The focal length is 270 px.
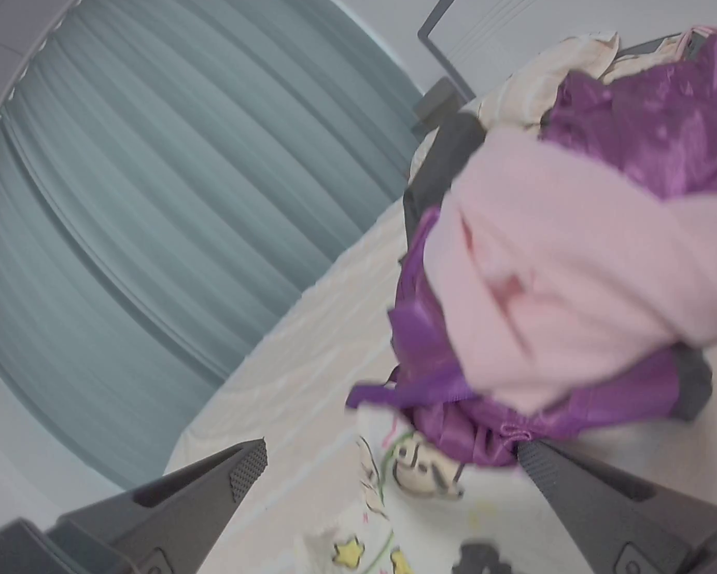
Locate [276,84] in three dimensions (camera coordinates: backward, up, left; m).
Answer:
(-1.070, 0.933, 0.393)

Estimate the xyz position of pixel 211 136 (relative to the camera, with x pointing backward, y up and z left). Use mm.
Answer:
(-1069, 687, 676)

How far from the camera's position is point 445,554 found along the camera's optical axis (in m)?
0.074

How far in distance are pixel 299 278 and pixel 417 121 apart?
3.181 ft

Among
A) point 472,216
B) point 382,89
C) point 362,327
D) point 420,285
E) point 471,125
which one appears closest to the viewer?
point 472,216

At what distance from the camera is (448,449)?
9.1cm

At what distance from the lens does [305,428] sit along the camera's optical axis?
277mm

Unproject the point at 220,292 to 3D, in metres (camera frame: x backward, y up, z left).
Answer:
(-1.219, -0.018, 0.660)

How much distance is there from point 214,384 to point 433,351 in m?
1.500

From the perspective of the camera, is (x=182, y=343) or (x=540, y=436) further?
(x=182, y=343)

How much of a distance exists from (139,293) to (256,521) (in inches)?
53.93

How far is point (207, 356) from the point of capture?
1.260m

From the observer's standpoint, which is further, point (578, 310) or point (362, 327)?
point (362, 327)

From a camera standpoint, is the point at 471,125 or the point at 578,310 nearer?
the point at 578,310

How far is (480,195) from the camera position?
0.097 metres

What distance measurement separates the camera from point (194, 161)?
1.078 m

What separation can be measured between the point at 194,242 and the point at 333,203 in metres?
0.672

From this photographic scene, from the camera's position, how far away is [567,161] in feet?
0.254

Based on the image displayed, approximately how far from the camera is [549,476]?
0.056 meters

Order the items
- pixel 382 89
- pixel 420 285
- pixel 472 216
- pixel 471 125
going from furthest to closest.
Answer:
pixel 382 89, pixel 471 125, pixel 420 285, pixel 472 216

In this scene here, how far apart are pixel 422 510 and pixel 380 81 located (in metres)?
1.554

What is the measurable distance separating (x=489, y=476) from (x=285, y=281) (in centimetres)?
125.3

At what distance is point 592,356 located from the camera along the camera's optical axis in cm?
6.1
